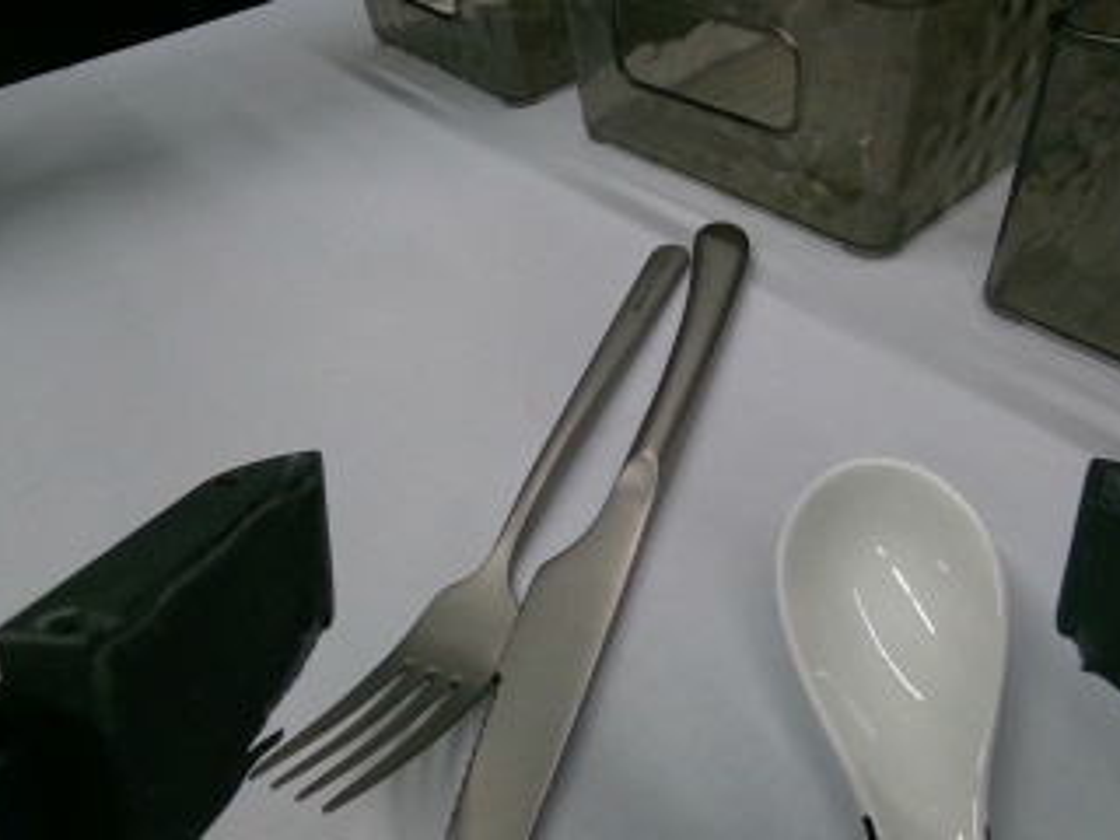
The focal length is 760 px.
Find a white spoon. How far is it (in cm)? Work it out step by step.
Position in the image: (894, 631)
Edges: (789, 649), (1006, 649)
Size in pixels = 1006 - 789 = 217 px
Physical size: about 3.8 cm
Depth = focal length * physical size / size in pixels = 760 * 3.8 / 217 = 13.3 cm
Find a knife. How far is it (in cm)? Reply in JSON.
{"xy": [610, 561], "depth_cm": 17.1}
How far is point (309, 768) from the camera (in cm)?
14.8
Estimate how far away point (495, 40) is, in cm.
32.9
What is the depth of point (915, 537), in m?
0.150
